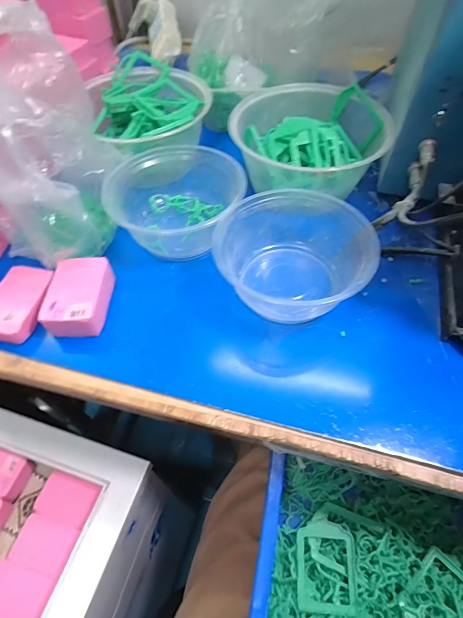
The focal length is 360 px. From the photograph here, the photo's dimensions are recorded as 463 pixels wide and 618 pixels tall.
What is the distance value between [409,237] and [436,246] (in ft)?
0.102

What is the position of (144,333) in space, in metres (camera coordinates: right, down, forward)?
(-0.079, 0.023, 0.328)

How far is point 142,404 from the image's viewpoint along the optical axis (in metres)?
0.289

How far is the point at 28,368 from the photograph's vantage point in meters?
0.308

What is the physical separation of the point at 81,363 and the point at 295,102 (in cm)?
37.8

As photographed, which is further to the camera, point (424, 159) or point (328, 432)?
point (424, 159)

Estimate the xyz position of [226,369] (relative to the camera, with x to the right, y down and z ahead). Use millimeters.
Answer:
(-4, 51, 303)

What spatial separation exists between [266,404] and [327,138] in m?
0.274

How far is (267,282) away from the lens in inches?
13.70

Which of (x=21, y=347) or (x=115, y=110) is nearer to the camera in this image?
(x=21, y=347)

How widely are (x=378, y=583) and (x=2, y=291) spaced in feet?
1.395

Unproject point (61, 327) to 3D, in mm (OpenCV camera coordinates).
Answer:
(-142, 15, 303)

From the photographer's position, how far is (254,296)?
0.337 meters

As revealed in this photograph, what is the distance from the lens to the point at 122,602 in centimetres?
43.6

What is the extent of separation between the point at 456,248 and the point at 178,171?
11.61 inches

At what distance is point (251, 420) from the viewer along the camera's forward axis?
278 millimetres

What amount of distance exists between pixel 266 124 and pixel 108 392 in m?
0.357

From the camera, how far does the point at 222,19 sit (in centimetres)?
40.9

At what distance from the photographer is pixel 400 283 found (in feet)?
1.140

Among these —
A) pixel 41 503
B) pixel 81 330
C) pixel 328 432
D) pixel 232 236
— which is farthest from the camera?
pixel 41 503

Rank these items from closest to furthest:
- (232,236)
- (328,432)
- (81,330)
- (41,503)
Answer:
(328,432) → (81,330) → (232,236) → (41,503)

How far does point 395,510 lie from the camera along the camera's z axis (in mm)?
348
